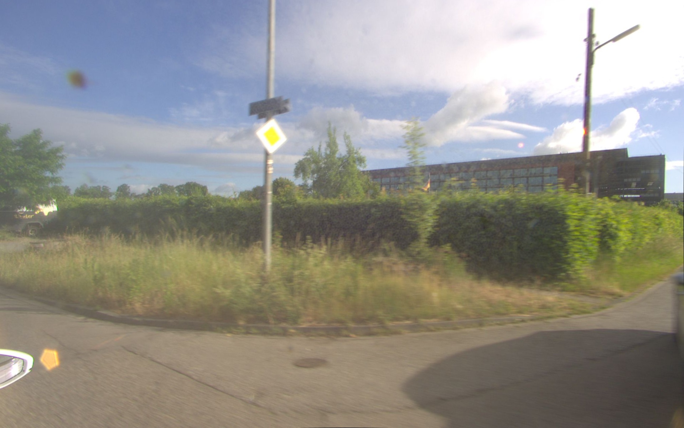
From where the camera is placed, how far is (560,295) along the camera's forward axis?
710 centimetres

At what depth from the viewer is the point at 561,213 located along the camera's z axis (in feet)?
25.7

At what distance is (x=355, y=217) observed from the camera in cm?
1087

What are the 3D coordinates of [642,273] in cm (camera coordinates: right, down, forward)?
(812, 136, 946)

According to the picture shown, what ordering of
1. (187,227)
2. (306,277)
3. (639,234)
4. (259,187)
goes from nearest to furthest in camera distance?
(306,277) < (639,234) < (187,227) < (259,187)

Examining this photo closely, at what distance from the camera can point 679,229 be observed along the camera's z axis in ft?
69.2

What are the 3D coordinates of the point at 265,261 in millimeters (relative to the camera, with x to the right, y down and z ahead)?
(-2096, 1066, 9493)

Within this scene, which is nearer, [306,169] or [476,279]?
[476,279]

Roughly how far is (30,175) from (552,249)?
22.8 meters

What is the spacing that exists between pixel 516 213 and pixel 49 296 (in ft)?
32.5

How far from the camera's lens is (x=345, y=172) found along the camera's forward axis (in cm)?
1865

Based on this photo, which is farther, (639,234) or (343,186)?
(343,186)

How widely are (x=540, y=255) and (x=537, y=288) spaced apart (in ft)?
2.64

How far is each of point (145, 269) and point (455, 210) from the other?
733 cm

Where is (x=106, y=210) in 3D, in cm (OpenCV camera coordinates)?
(-1345, -56, 1997)

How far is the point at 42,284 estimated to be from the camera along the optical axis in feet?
22.2

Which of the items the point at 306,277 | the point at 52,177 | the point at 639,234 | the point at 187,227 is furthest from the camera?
the point at 52,177

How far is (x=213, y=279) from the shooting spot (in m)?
6.25

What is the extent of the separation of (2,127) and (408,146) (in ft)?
71.7

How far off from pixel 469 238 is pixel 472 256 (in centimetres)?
47

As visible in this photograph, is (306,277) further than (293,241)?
No

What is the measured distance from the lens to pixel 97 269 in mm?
6360

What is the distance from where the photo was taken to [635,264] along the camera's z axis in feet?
33.1
